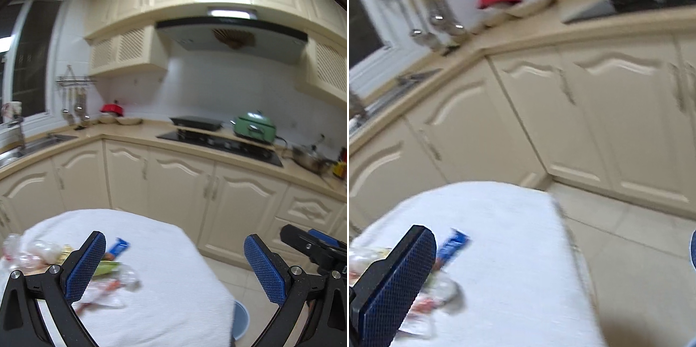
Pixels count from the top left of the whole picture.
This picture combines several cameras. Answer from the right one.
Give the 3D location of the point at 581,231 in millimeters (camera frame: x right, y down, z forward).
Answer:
(246, 252, 1286)

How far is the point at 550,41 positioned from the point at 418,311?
83.0 centimetres

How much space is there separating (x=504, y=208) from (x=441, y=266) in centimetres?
12.9

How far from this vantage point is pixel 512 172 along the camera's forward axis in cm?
142.6

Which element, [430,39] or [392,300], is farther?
[430,39]

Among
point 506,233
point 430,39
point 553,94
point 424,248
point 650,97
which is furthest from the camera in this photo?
point 430,39

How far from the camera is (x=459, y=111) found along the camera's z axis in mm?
1192

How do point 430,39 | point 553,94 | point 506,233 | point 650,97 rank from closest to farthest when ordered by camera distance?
point 506,233, point 650,97, point 553,94, point 430,39

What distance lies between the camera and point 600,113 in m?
0.984

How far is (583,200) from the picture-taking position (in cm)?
141.5

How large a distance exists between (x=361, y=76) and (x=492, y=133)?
82.0 cm

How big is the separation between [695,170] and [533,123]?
2.326 ft

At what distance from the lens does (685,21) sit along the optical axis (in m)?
0.549

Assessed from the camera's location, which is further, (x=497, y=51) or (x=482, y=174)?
(x=482, y=174)

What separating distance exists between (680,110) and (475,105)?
2.617 ft

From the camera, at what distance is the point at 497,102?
129.3 cm

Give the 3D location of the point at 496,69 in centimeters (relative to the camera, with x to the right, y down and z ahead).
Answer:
(-11.5, -42.5, 122.4)

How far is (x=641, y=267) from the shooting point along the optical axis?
1029mm

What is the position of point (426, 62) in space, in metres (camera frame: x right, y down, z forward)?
(-0.541, -0.594, 1.564)

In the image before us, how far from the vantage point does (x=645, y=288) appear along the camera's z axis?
96.2 centimetres

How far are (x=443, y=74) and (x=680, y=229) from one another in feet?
3.564

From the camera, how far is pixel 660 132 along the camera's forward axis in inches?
33.69

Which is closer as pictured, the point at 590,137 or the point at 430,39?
the point at 590,137
